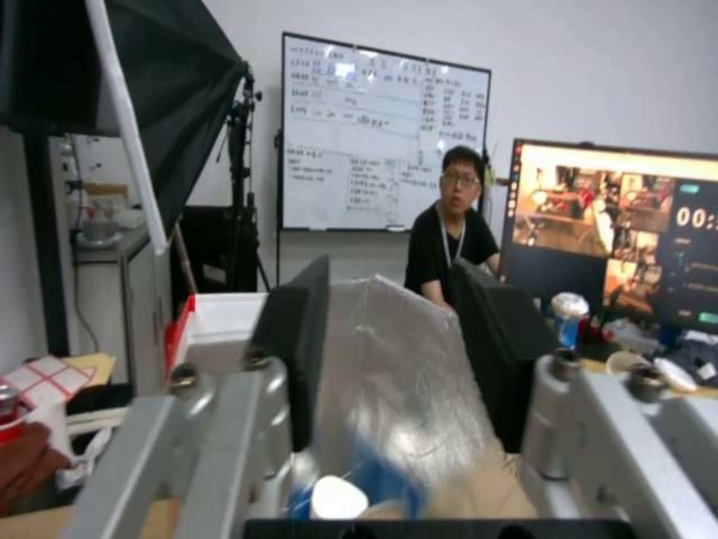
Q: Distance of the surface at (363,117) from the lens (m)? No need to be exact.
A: Looks like 2.17 metres.
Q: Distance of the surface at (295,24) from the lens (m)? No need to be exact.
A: Looks like 2.05 metres.
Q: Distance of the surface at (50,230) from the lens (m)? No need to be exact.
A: Looks like 0.97 metres.
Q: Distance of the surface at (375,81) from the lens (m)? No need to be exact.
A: Looks like 2.15 metres.
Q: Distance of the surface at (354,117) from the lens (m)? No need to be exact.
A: Looks like 2.16 metres.
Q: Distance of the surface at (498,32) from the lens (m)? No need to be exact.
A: Looks like 2.36 metres.
